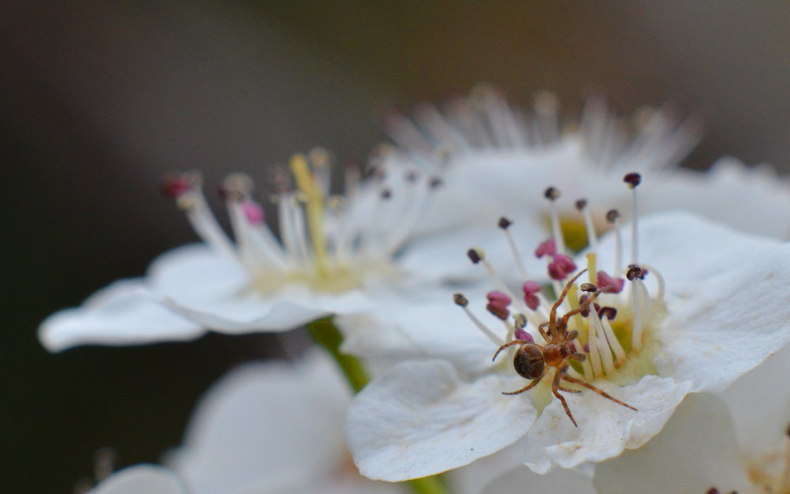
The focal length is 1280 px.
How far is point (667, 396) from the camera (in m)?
0.044
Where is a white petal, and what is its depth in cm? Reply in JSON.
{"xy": [431, 420], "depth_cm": 4.7}
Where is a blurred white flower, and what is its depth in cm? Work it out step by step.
Position in the image: (266, 263)
Endpoints: (39, 333), (456, 190)
Apparent size = √((456 - 39)² + (333 - 190)²) = 441 px
Real size ≈ 2.1 cm
Depth = focal length · real size / apparent size = 1280 · 2.1 / 441 = 6.1 cm
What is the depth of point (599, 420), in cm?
4.5
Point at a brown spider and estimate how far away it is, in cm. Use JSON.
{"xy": [555, 352], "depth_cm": 4.6}
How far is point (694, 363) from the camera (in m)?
0.045
